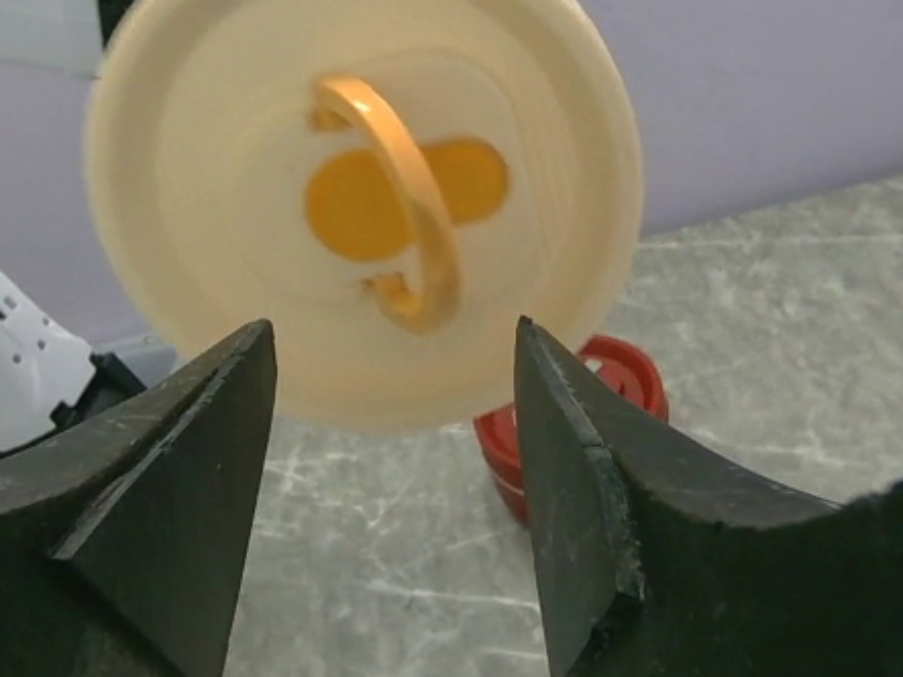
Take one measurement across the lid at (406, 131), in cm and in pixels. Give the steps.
Real size: about 10.8 cm
Endpoints: (151, 325), (575, 4)
Size in the image = sqrt((575 - 151)^2 + (325 - 4)^2) = 532 px
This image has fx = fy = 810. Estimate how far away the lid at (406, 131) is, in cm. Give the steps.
Depth = focal length * real size / size in the image = 810 * 10.8 / 532 = 16.4 cm
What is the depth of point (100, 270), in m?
0.787
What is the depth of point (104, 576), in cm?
7.3
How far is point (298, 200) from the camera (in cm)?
16.6
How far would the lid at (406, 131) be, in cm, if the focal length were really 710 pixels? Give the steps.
Depth = focal length * real size / size in the image = 710 * 10.8 / 532 = 14.4 cm
